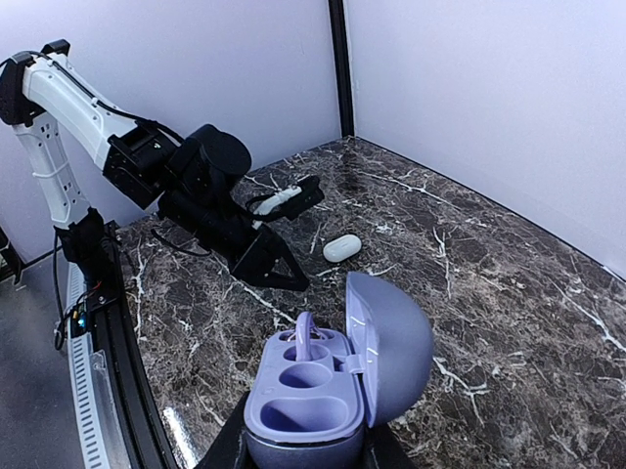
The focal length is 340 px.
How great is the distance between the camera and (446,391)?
0.343 meters

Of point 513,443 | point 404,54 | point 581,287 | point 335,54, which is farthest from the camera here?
point 335,54

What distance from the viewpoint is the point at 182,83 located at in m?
0.691

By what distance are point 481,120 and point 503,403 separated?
531 millimetres

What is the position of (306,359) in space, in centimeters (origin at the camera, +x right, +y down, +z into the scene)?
(0.1, 3.4, 8.8)

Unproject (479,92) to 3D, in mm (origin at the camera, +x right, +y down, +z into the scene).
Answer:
(353, -287, 568)

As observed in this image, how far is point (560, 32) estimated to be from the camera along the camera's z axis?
0.369m

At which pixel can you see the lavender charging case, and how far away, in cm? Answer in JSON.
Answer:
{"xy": [323, 386], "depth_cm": 7.4}

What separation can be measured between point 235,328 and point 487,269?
402 mm

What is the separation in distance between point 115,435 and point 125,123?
15.17 inches

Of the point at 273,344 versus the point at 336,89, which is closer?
the point at 273,344

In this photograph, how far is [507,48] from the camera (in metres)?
0.470

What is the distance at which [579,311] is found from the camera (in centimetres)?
38.1

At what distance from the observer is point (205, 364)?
1.362ft

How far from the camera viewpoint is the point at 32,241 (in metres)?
0.645

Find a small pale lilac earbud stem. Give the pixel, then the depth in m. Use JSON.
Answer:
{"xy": [305, 337], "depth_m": 0.094}

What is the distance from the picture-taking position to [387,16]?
0.671 metres

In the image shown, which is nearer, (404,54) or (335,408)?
(335,408)

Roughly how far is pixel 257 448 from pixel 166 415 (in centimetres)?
38.2
